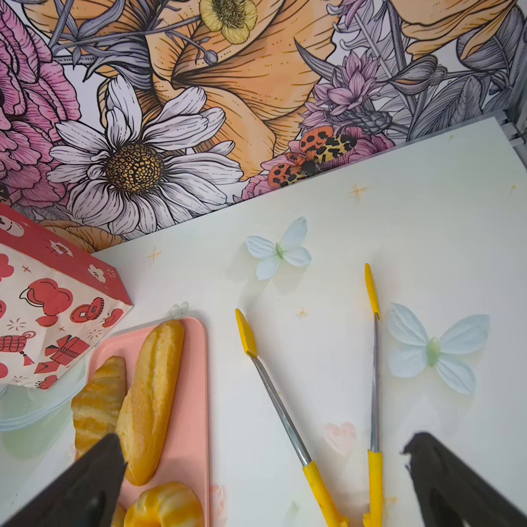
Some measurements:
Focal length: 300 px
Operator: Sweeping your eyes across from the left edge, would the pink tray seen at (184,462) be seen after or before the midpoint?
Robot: Before.
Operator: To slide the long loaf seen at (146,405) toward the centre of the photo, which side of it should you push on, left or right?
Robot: Left.
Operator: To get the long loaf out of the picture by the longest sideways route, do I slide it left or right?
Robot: Right.
